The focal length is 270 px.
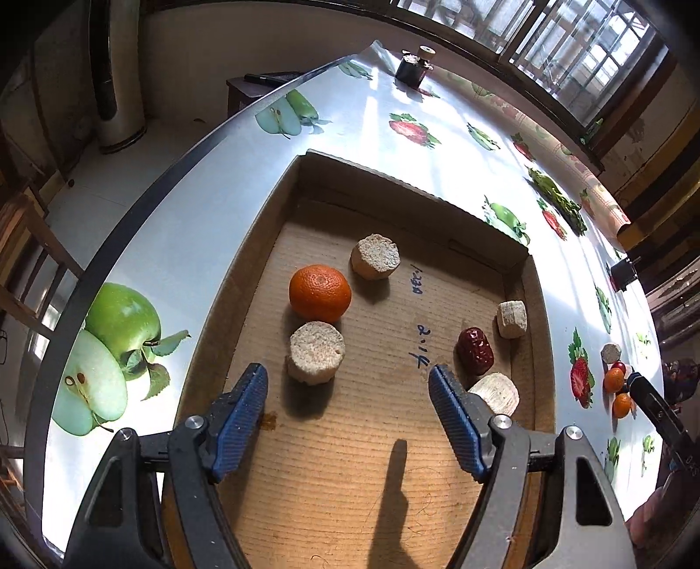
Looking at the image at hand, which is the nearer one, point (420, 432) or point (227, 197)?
point (420, 432)

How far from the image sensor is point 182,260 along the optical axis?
0.435 feet

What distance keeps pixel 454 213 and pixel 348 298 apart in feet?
0.35

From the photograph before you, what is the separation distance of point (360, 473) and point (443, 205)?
7.02 inches

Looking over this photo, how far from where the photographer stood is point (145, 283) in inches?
4.54

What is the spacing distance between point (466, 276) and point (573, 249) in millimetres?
302

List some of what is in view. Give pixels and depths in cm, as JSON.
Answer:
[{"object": "red date", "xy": [476, 351], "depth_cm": 15.2}, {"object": "shallow cardboard tray", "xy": [332, 175], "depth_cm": 17.1}, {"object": "orange mandarin", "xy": [320, 293], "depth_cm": 13.0}]

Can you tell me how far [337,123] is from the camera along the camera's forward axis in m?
0.25

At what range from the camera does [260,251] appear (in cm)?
14.1

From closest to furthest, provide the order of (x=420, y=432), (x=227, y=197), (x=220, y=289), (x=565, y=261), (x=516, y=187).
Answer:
(x=220, y=289) → (x=420, y=432) → (x=227, y=197) → (x=565, y=261) → (x=516, y=187)

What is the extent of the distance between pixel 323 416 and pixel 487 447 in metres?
0.09

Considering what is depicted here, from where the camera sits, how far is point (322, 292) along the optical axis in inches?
5.13

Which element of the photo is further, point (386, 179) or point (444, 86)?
point (444, 86)

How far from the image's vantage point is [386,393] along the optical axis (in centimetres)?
14.1

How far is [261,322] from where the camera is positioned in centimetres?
14.0

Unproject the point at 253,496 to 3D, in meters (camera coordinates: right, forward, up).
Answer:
(-0.047, 0.098, -0.099)

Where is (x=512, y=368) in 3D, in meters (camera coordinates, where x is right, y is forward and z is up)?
(0.128, 0.177, -0.058)

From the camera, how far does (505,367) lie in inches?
6.93
